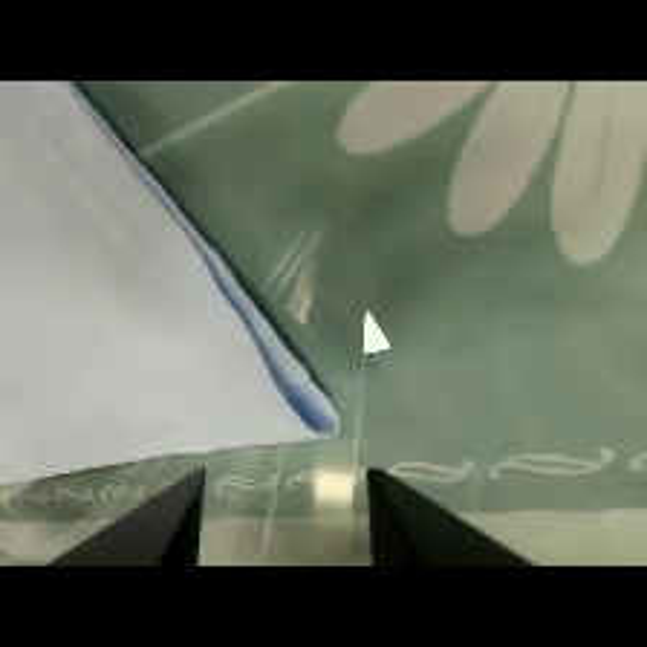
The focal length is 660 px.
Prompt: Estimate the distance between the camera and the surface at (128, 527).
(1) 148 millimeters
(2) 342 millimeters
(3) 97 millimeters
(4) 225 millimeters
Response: (1) 148 millimeters

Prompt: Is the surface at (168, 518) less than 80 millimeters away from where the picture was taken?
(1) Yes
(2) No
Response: (2) No

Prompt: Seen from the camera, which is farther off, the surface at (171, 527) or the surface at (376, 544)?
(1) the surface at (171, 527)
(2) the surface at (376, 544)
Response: (2) the surface at (376, 544)

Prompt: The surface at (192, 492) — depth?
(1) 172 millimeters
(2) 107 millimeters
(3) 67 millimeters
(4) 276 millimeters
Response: (1) 172 millimeters

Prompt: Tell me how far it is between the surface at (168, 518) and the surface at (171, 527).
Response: 4 millimeters

